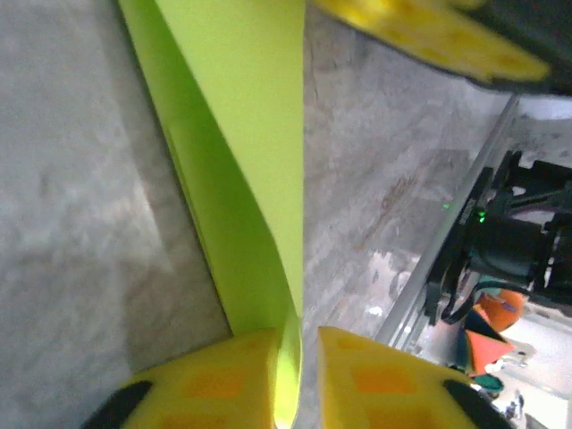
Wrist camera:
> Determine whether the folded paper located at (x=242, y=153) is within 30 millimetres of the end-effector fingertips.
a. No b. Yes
a
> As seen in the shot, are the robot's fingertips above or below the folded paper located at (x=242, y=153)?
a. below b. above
a
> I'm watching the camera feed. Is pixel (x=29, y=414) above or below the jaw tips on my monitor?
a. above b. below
b
